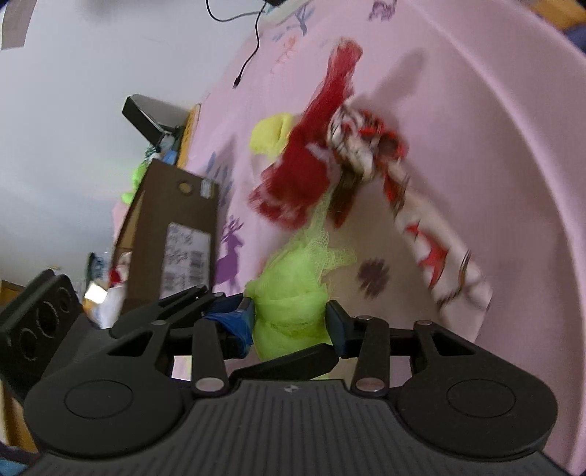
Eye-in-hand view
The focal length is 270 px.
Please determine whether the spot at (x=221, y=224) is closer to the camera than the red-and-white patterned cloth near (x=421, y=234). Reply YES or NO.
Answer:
NO
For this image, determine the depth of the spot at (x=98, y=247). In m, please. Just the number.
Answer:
1.187
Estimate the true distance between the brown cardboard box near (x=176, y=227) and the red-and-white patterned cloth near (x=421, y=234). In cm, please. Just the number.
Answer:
28.1
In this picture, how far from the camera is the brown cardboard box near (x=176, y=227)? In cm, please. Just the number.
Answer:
31.6
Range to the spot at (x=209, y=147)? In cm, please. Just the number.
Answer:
47.6
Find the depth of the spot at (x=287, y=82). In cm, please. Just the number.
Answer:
31.2
